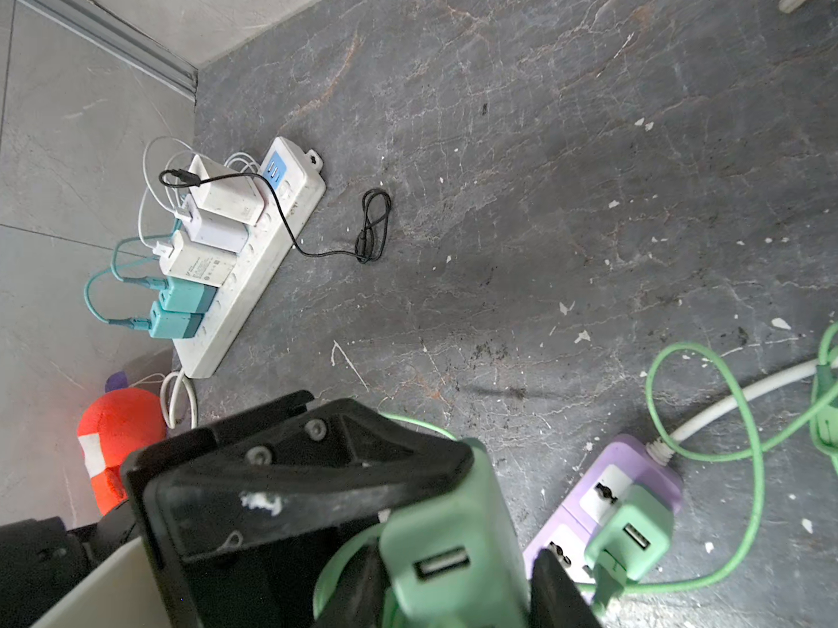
In the image, the sideways direction toward the green adapter at pixel (632, 539) for the gripper is right.
toward the green adapter at pixel (632, 539), the camera-relative depth direction for the green plug at pixel (449, 566): farther
Answer: to be horizontally centred in the photo, the purple power strip at pixel (635, 453) moves left.
